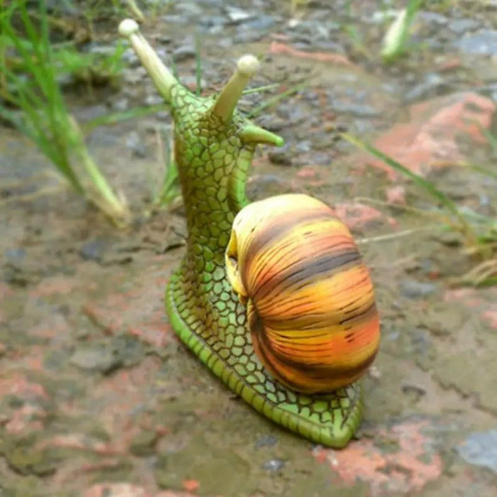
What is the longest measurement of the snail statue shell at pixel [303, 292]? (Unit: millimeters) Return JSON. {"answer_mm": 53}
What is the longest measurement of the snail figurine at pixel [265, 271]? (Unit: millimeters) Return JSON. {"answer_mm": 129}
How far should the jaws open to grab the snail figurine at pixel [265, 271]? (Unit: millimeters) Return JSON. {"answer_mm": 54}
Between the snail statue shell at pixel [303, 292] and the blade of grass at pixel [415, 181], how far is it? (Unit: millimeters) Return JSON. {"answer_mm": 135}
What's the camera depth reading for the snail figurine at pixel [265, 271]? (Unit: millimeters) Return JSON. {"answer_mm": 323}
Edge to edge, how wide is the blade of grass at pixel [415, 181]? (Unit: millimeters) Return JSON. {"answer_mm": 3}
